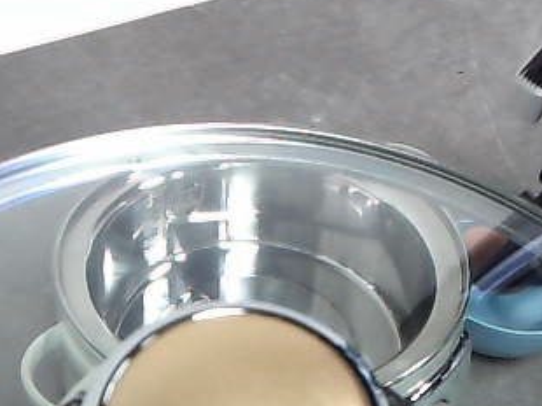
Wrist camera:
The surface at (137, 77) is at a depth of eighty-four centimetres.
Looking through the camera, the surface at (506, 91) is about eighty-four centimetres away.
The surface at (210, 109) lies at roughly eighty centimetres from the camera.
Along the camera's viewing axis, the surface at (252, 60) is eighty-seven centimetres out.
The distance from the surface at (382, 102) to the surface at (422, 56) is eleven centimetres.
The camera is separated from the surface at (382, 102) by eighty-two centimetres.
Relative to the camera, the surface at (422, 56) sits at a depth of eighty-nine centimetres.
